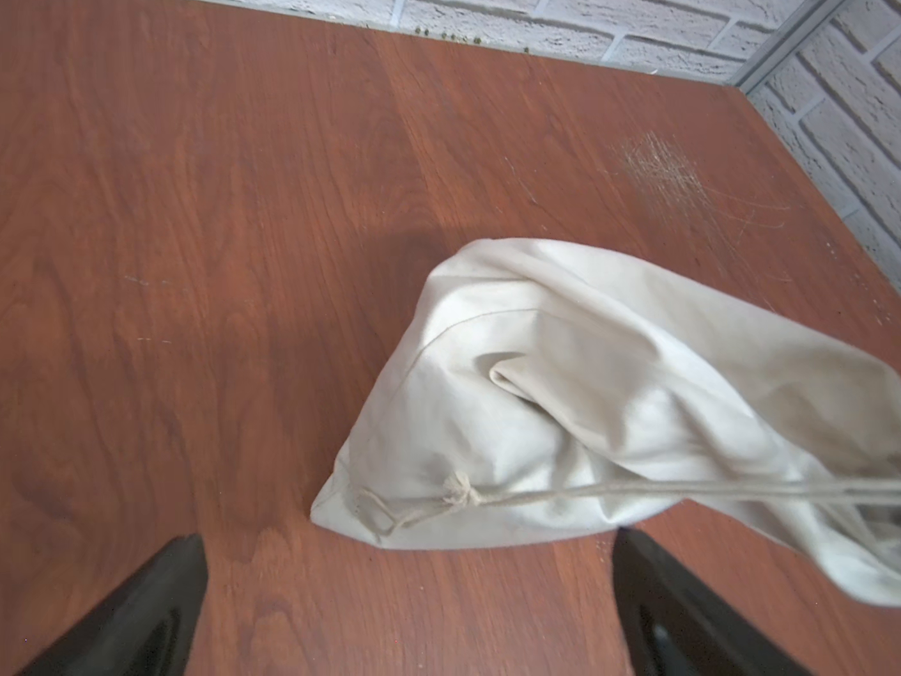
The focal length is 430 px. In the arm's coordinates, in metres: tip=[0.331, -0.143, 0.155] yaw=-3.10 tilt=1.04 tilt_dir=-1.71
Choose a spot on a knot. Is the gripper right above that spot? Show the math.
Knot: at (461, 493)
Where the gripper would land: (326, 568)
Offset right in the image: about 0.036 m
Offset up in the image: about 0.021 m
Image right, in the arm's axes = (cos(yaw), sin(yaw)) = (cos(-3.10), sin(-3.10)) = (-0.999, -0.042)
Image up, in the arm's axes = (-sin(yaw), cos(yaw)) = (0.042, -0.999)
Move = offset right * image right + offset up * image up = 0.036 * (-0.999, -0.042) + 0.021 * (0.042, -0.999) = (-0.035, -0.022) m
New position = tip + move = (0.331, -0.143) + (-0.035, -0.022) = (0.296, -0.165) m
Distance to move = sqrt((-0.035)^2 + (-0.022)^2) = 0.041 m
Lined up (within 0.02 m)? 0.041 >= 0.02, so no
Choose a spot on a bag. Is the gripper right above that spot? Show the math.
Bag: at (584, 389)
Where the gripper would land: (326, 568)
Offset right in the image: about 0.068 m
Offset up in the image: about 0.047 m
Image right, in the arm's axes = (cos(yaw), sin(yaw)) = (cos(-3.10), sin(-3.10)) = (-0.999, -0.042)
Image up, in the arm's axes = (-sin(yaw), cos(yaw)) = (0.042, -0.999)
Move = offset right * image right + offset up * image up = 0.068 * (-0.999, -0.042) + 0.047 * (0.042, -0.999) = (-0.066, -0.050) m
New position = tip + move = (0.331, -0.143) + (-0.066, -0.050) = (0.265, -0.193) m
Distance to move = sqrt((-0.066)^2 + (-0.050)^2) = 0.083 m
Lined up (within 0.02 m)? 0.083 >= 0.02, so no
